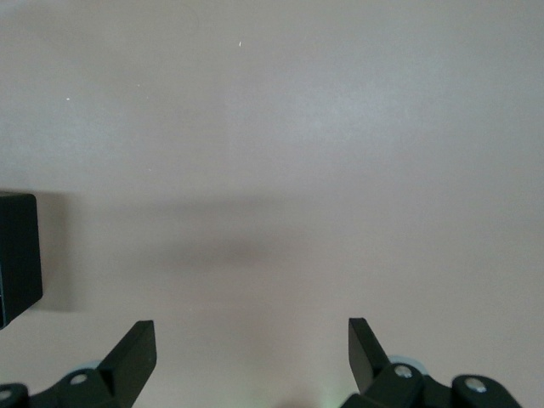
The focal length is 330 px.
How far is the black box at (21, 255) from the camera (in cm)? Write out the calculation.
True span ≈ 22.3 cm
Opposite edges: (21, 194), (21, 313)
Span in the image = 313 - 194 = 119 px
Distance = focal length × true span / span in the image = 330 × 22.3 / 119 = 61.8 cm
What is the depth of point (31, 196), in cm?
62.5
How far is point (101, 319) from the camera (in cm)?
68.6
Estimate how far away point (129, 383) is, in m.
0.125
